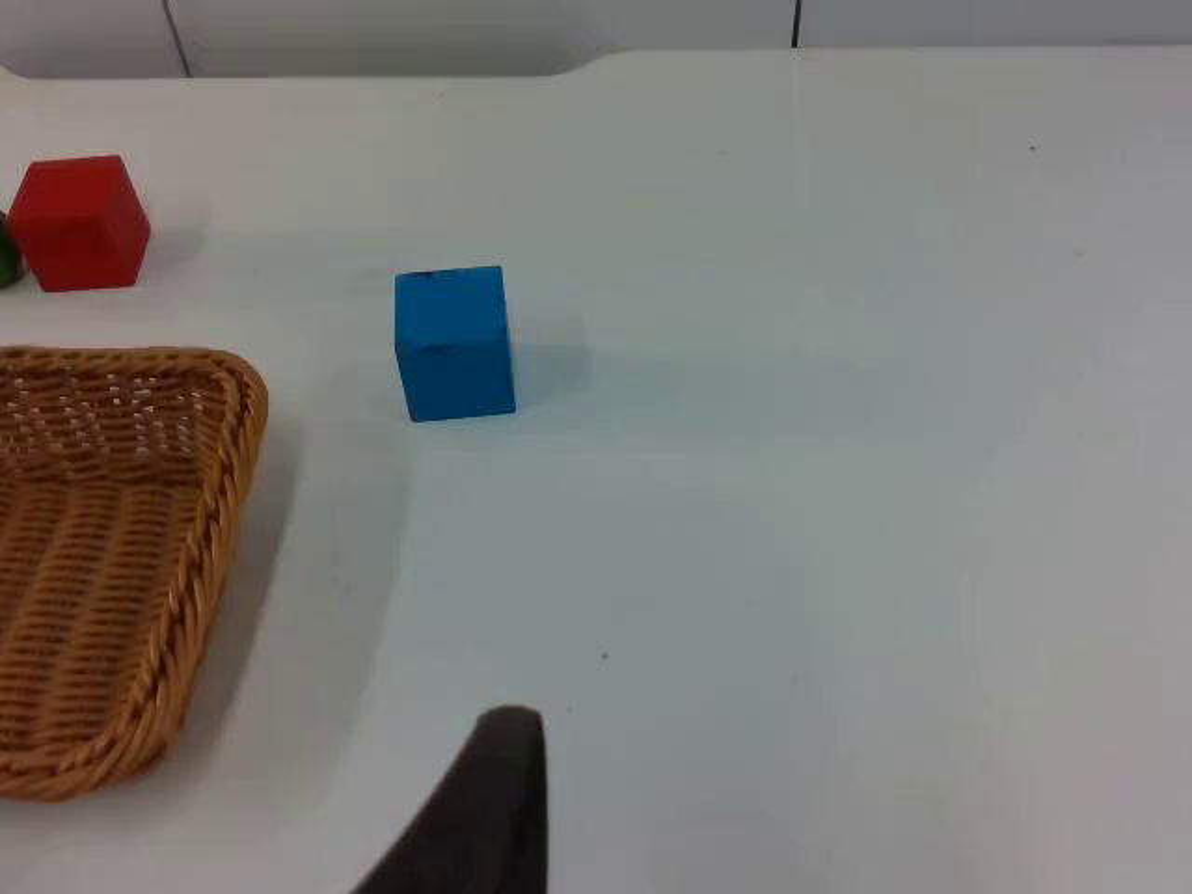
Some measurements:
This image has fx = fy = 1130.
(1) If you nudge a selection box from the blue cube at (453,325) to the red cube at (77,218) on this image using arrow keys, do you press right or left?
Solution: Left
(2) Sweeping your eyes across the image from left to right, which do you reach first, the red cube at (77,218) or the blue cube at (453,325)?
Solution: The red cube
